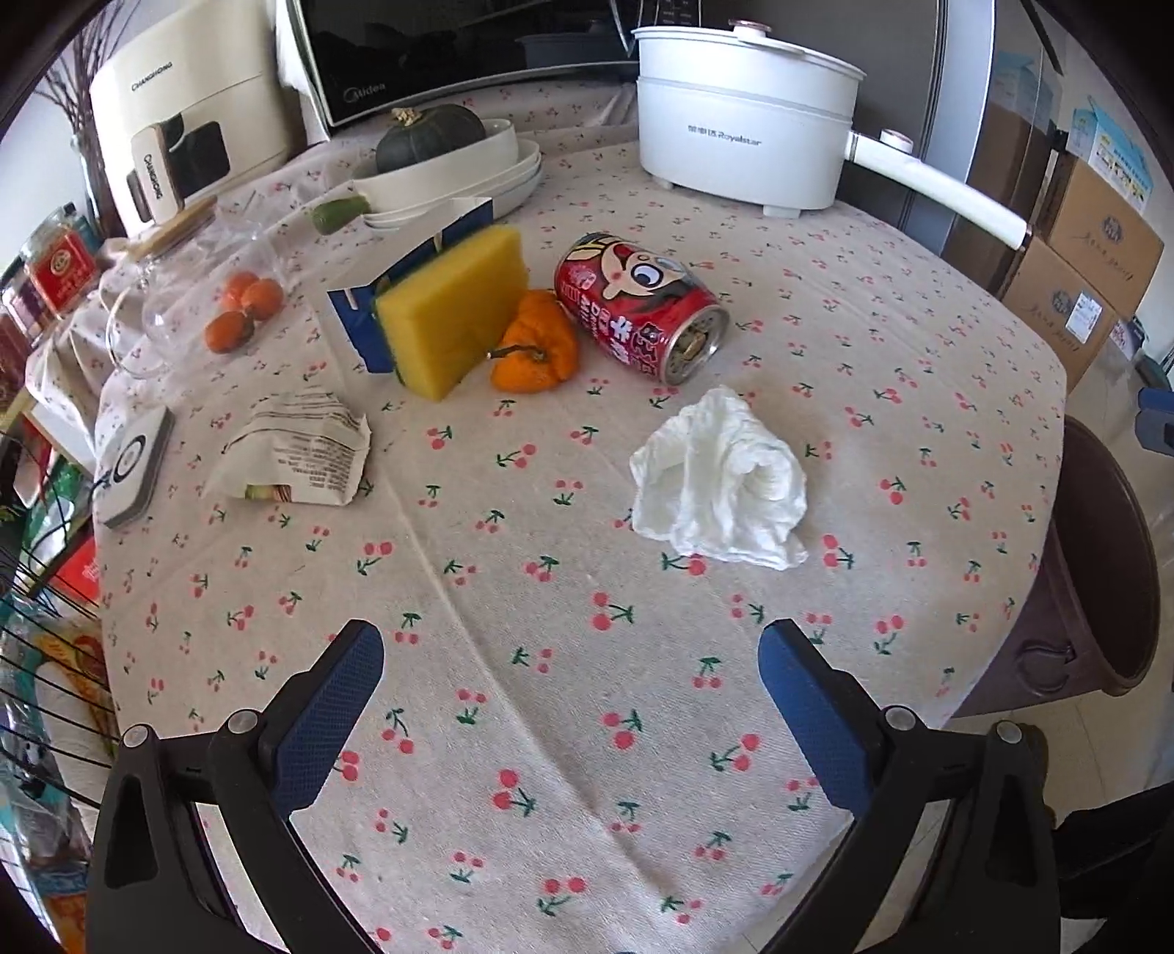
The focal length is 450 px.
**Can you confirm whether the orange pepper is narrower than 1.6 centimetres?**
no

**In the image, should the yellow sponge move up or down to reach the squash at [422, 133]?**
up

**How do I get the squash at [422, 133] to the location of the orange pepper at [536, 356]? Answer in camera directions: left/right, up/down, forward/back. [centimetres] Roughly is fine.**
11 centimetres to the right, then 23 centimetres down, then 6 centimetres back

